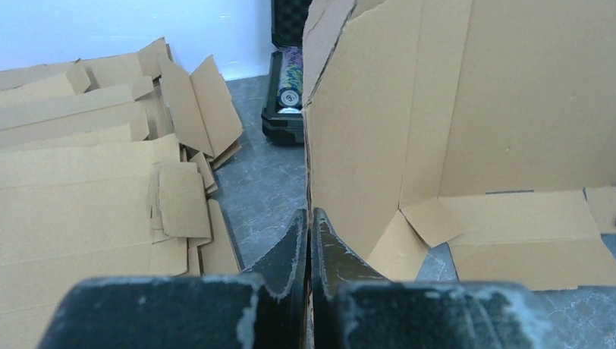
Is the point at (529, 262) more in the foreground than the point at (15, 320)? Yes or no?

No

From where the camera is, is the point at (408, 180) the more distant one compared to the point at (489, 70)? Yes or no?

Yes

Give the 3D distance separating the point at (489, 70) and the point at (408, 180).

14.3 centimetres

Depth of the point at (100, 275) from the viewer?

31.7 centimetres

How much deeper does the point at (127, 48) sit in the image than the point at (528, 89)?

21.6 centimetres

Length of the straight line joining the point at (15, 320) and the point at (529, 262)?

51.6 centimetres

